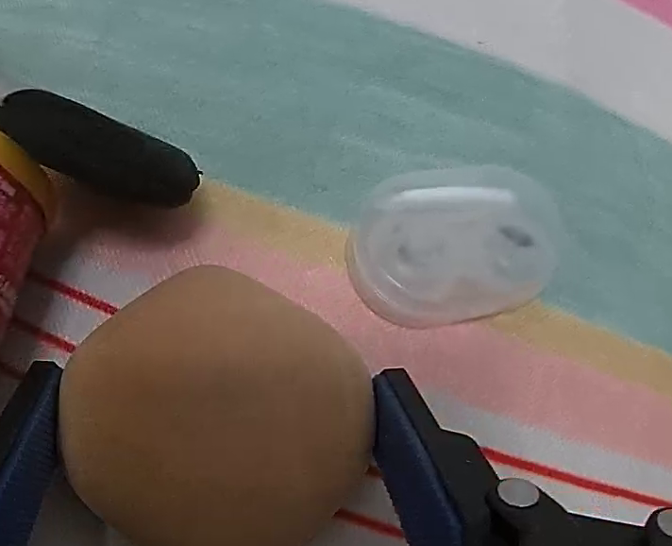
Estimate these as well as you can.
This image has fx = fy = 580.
**Question:** What's the camera's distance to the point at [423, 206], in mm? No need to be exact. Tell me briefly.
**Answer:** I'd estimate 145mm.

**Question:** I'd like to know the distance between the point at [270, 315] and the point at [191, 320]. I need it in mm. No need to be exact. Tell me briefly.
**Answer:** Just about 16mm.

**Question:** In this image, is the point at [519, 182] over 400mm away from the camera?
**Answer:** no

**Question:** How far does the camera sit from the point at [108, 200], in mm? No need to be exact. Tell me briefly.
**Answer:** 141mm, roughly.

**Question:** distance from the point at [519, 182] to the point at [423, 206], in mm? No need to be exact. Tell me briefly.
**Answer:** Best guess: 41mm.

**Question:** Depth of the point at [270, 315] from the viewer, in mm? No need to be exact. Tell me briefly.
**Answer:** 116mm from the camera.

**Question:** Which is farther out, the point at [191, 320] or the point at [459, 479]? Tell me briefly.
**Answer:** The point at [191, 320] is farther.

**Question:** how far is the point at [459, 479] from the point at [228, 353] in real life
I need it in mm. No need to be exact. Tell me briefly.
**Answer:** I get 49mm.

